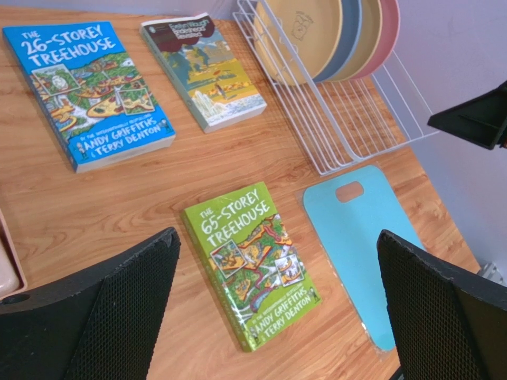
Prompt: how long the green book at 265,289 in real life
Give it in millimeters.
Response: Estimated 194 mm.

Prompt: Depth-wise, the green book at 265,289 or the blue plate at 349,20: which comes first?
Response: The green book, by the look of it.

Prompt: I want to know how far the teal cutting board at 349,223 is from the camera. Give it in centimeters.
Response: It's roughly 62.6 cm from the lens.

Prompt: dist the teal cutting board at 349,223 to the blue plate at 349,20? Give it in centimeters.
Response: It's about 35.4 cm.

